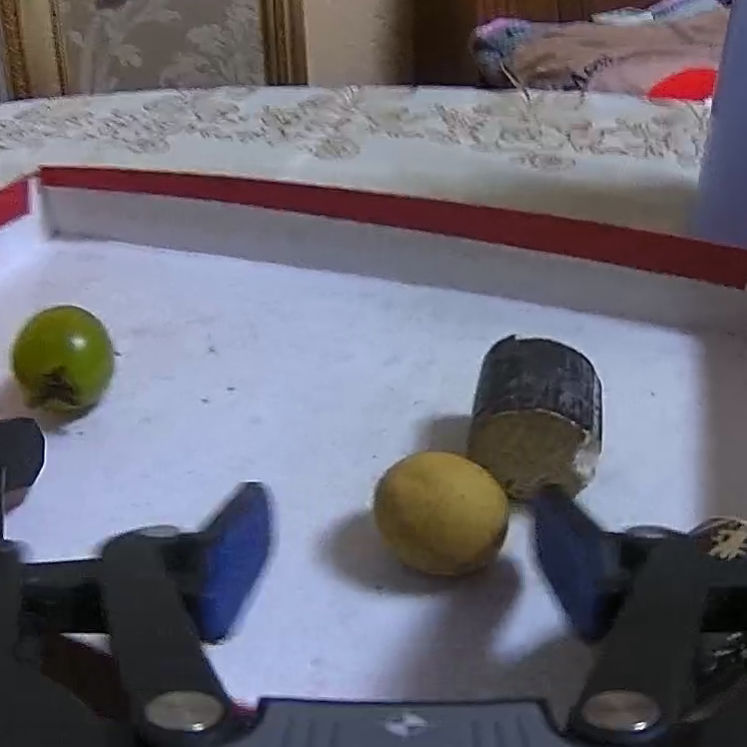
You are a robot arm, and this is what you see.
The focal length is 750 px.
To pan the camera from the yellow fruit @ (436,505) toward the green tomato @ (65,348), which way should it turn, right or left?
Left.
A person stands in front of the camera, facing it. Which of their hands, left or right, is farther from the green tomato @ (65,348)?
Left.
